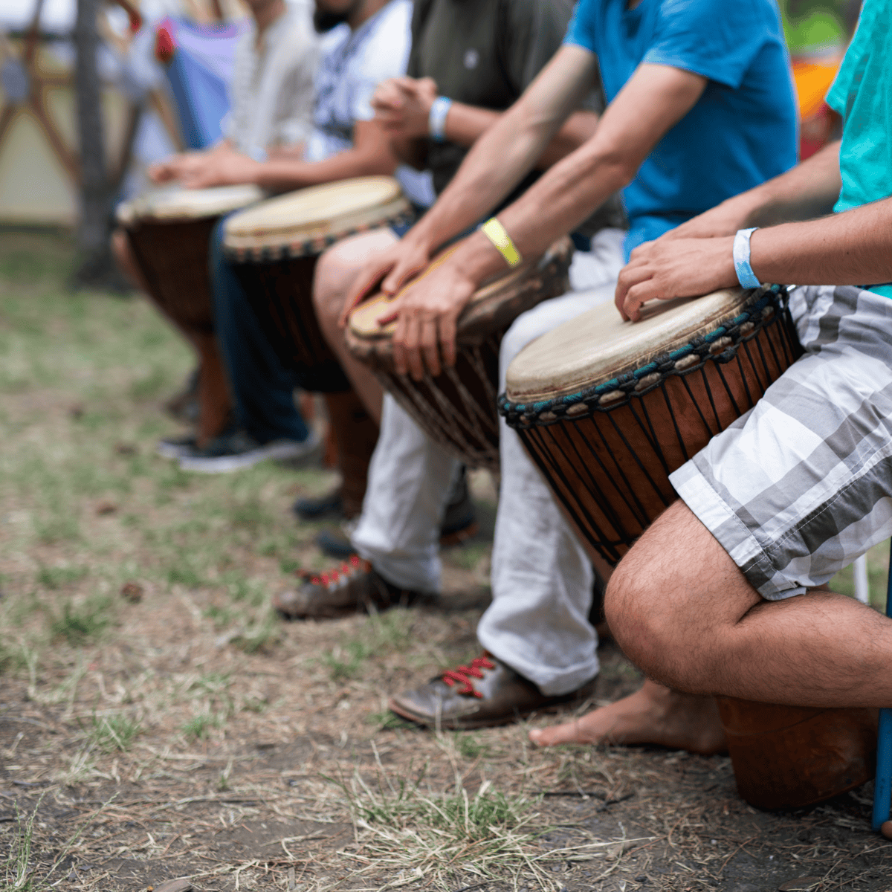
At full length, the brown leather shoe at (479, 696) measures close to 26 cm.
Edge to edge, the djembe drum at (627, 464) spans 30 cm.
Between the white sneaker at (244, 451) and the djembe drum at (627, 464), the one lying at greater depth is the white sneaker.
For the white sneaker at (244, 451) versus the djembe drum at (627, 464), the larger object is the djembe drum.
Along the camera's viewing axis, the brown leather shoe at (479, 696) is 174 cm out.
